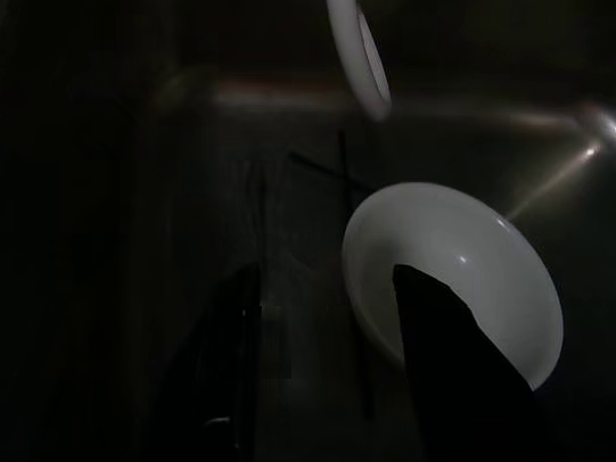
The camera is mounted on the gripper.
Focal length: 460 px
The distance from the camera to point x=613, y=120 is 39.6 cm.
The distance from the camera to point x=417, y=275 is 10.4 cm.
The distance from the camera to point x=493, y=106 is 38.1 cm.
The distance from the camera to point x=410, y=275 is 10.4 cm.
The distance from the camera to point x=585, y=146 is 39.9 cm.
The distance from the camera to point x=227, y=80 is 30.8 cm.
